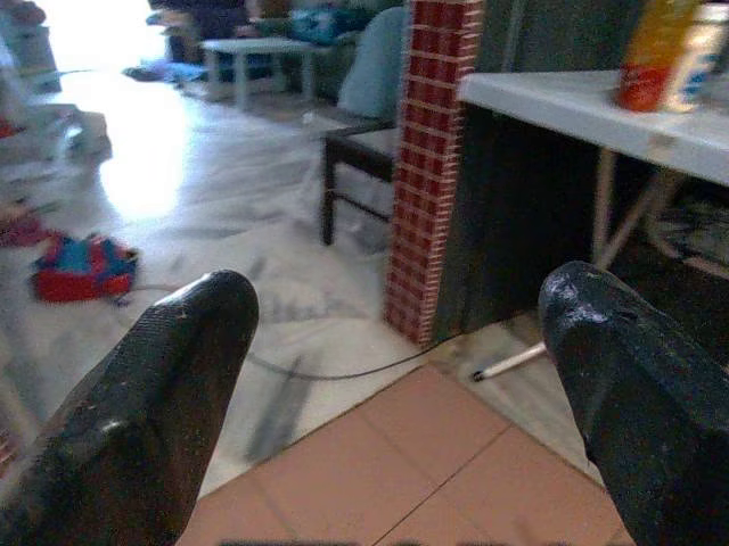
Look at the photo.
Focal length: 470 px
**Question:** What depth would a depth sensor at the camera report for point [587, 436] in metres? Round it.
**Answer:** 0.08 m

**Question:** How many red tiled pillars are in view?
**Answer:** There is one red tiled pillar.

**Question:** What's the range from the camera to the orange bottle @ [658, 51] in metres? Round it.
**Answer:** 0.63 m

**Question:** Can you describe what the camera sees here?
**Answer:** Two black gripper fingers reach into a view of a home interior, with orange-brown floor tiles nearby and a shiny pale floor beyond. A red tiled pillar stands near the middle, beside a white table holding a couple of containers. Farther back are a dark chair, a small pale table and a bright area where light comes in.

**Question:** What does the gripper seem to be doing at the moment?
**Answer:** Moving through a room, holding nothing

